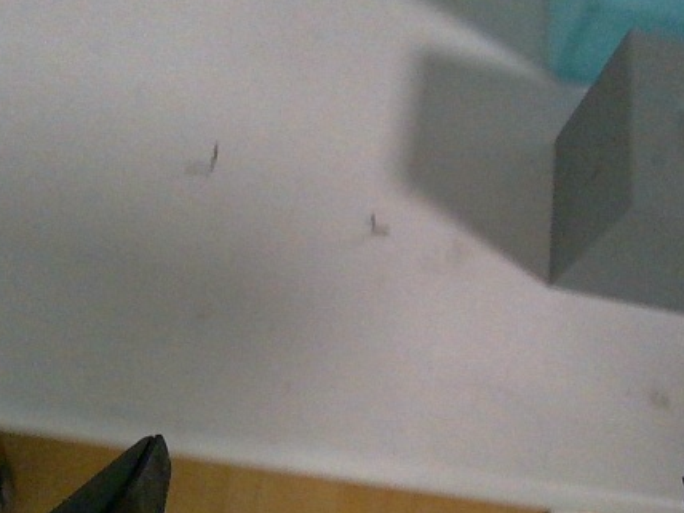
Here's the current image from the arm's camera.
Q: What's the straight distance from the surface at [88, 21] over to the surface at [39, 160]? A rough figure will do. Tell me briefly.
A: About 0.09 metres, straight-line.
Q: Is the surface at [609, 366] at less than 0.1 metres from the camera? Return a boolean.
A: false
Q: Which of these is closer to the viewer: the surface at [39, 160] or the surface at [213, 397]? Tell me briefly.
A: The surface at [213, 397].
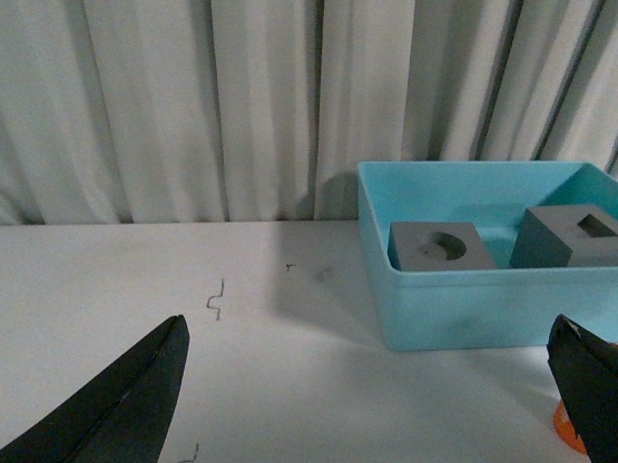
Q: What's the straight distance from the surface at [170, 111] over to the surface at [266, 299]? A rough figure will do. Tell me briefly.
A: About 0.25 metres, straight-line.
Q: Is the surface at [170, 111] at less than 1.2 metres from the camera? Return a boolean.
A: true
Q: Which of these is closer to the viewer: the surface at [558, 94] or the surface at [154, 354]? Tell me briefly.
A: The surface at [154, 354].
